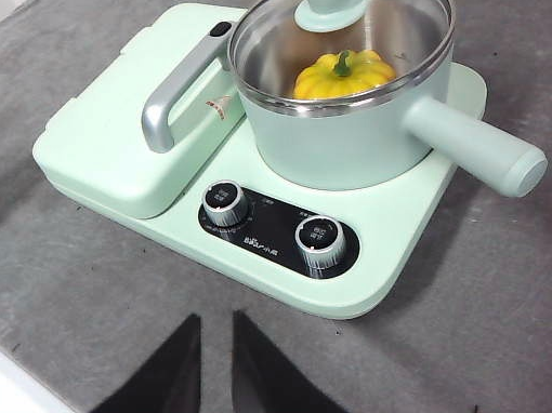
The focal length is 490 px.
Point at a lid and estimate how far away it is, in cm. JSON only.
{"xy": [392, 11], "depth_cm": 36.4}
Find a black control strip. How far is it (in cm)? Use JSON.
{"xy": [264, 232], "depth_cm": 37.0}
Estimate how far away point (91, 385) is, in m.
0.402
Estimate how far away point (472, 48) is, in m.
0.500
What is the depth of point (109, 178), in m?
0.413
